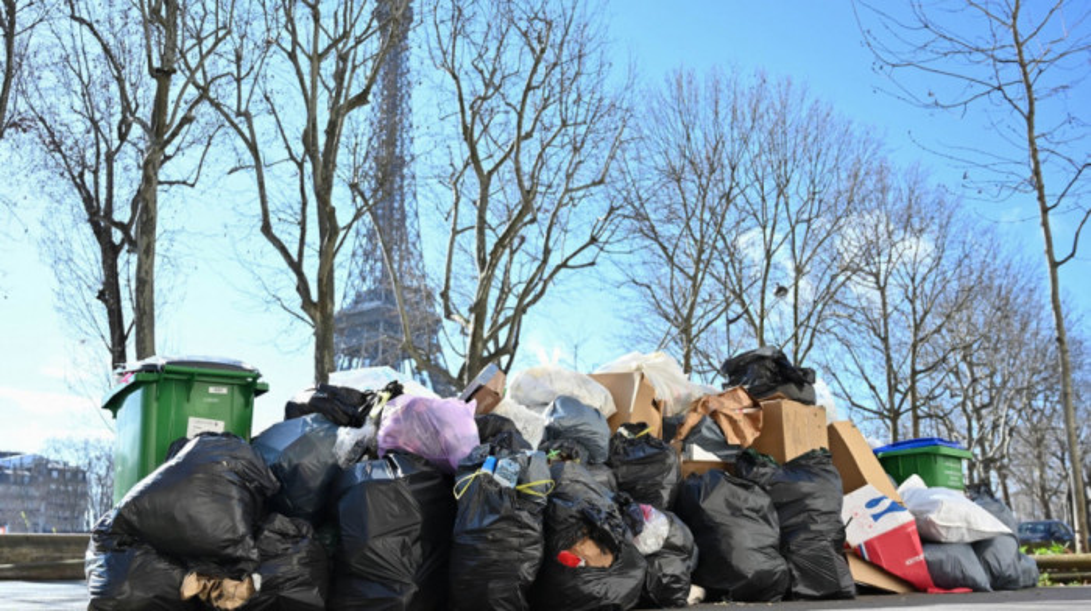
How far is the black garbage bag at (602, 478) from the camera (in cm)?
533.6
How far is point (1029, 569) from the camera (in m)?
7.086
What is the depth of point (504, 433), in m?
5.359
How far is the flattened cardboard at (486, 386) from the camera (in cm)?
591.0
